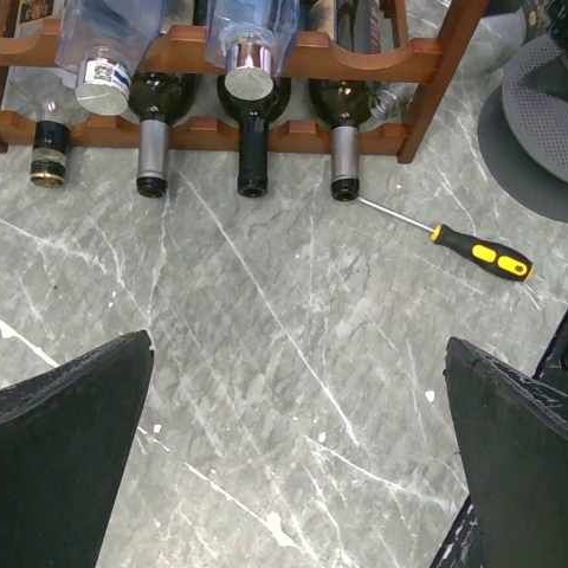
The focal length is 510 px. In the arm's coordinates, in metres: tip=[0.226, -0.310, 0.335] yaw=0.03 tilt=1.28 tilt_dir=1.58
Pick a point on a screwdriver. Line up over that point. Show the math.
Screwdriver: pixel (495, 257)
Where the gripper would land: (274, 446)
Offset right in the picture ≈ 0.203 m
Offset up in the picture ≈ 0.177 m
Picture right, in the arm's axes = (cos(yaw), sin(yaw)) = (cos(0.03), sin(0.03)) = (1.000, 0.030)
Picture up, in the arm's axes = (-sin(yaw), cos(yaw)) = (-0.030, 1.000)
Move = offset right * picture right + offset up * picture up = 0.203 * (1.000, 0.030) + 0.177 * (-0.030, 1.000) = (0.198, 0.183) m
Goal = tip + move = (0.226, -0.310) + (0.198, 0.183) = (0.424, -0.127) m
Distance to move = sqrt(0.198^2 + 0.183^2) = 0.270 m
Already lined up (within 0.02 m)? 0.270 >= 0.02, so no
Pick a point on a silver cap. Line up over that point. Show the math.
Silver cap: pixel (251, 62)
Where the gripper would land: (274, 446)
Offset right in the picture ≈ -0.032 m
Offset up in the picture ≈ 0.237 m
Picture right, in the arm's axes = (cos(yaw), sin(yaw)) = (cos(0.03), sin(0.03)) = (1.000, 0.030)
Picture up, in the arm's axes = (-sin(yaw), cos(yaw)) = (-0.030, 1.000)
Move = offset right * picture right + offset up * picture up = -0.032 * (1.000, 0.030) + 0.237 * (-0.030, 1.000) = (-0.039, 0.236) m
Goal = tip + move = (0.226, -0.310) + (-0.039, 0.236) = (0.187, -0.074) m
Distance to move = sqrt((-0.039)^2 + 0.236^2) = 0.239 m
Already lined up (within 0.02 m)? 0.239 >= 0.02, so no
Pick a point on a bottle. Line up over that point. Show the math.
Bottle: pixel (108, 26)
Where the gripper would land: (274, 446)
Offset right in the picture ≈ -0.131 m
Offset up in the picture ≈ 0.258 m
Picture right, in the arm's axes = (cos(yaw), sin(yaw)) = (cos(0.03), sin(0.03)) = (1.000, 0.030)
Picture up, in the arm's axes = (-sin(yaw), cos(yaw)) = (-0.030, 1.000)
Move = offset right * picture right + offset up * picture up = -0.131 * (1.000, 0.030) + 0.258 * (-0.030, 1.000) = (-0.139, 0.254) m
Goal = tip + move = (0.226, -0.310) + (-0.139, 0.254) = (0.087, -0.056) m
Distance to move = sqrt((-0.139)^2 + 0.254^2) = 0.290 m
Already lined up (within 0.02 m)? 0.290 >= 0.02, so no
